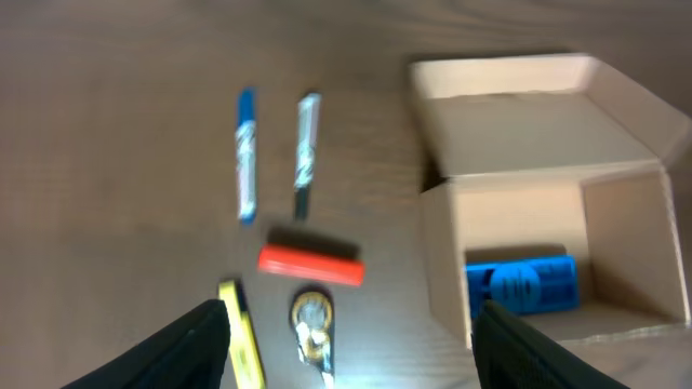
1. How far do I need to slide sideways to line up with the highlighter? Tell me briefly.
That's 10.5cm left.
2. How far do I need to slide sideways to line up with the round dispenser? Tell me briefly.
That's 3.7cm left.
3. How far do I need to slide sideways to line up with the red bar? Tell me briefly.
That's 3.6cm left.
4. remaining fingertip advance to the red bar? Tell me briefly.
That'd be 20.0cm.
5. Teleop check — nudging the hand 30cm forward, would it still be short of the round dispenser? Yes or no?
no
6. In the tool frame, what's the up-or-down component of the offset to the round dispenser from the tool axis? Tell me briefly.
Around 20.0cm down, I think.
